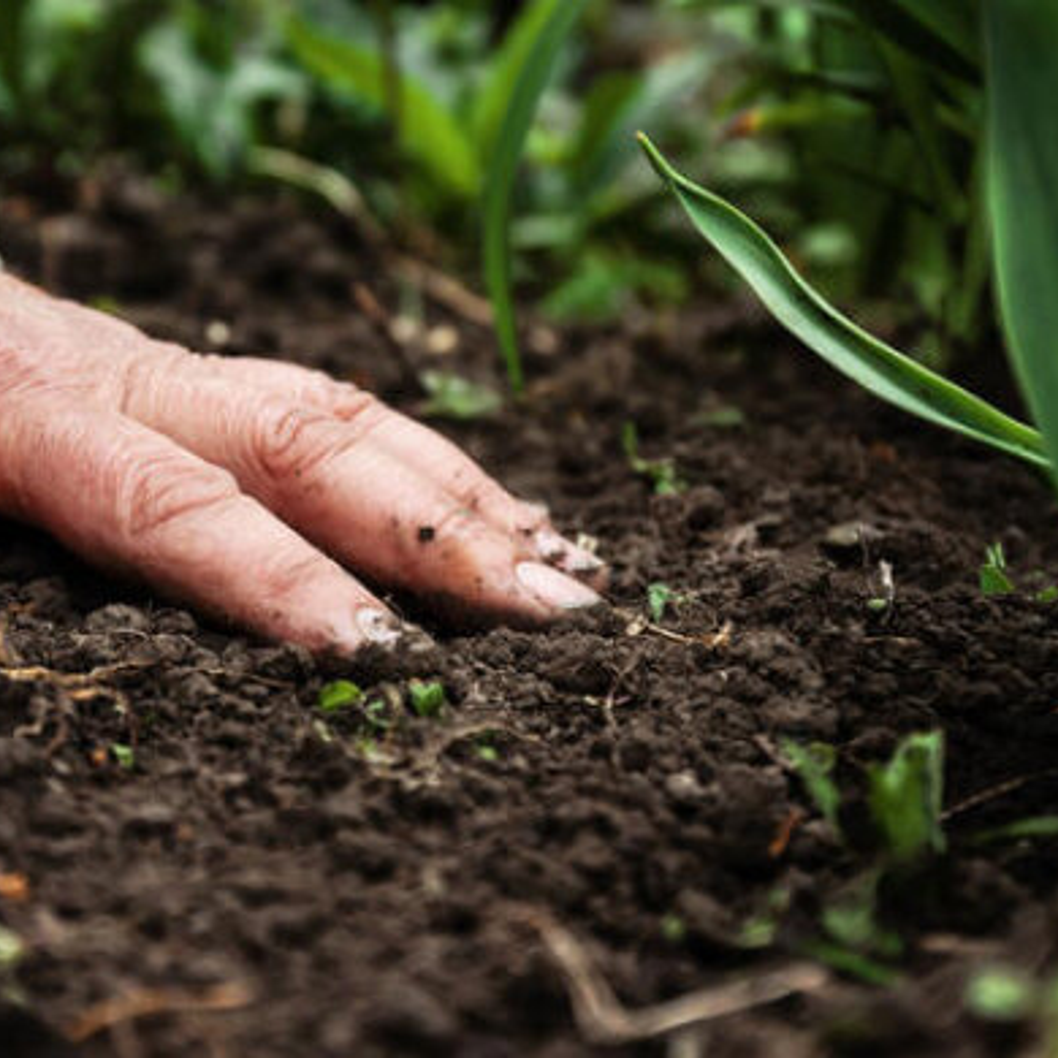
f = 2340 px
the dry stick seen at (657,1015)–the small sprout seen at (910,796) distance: 2.6 inches
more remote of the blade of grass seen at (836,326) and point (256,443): point (256,443)
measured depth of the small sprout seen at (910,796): 15.8 inches
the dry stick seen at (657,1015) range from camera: 14.7 inches
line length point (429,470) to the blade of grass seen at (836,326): 4.2 inches
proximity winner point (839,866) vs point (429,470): point (839,866)
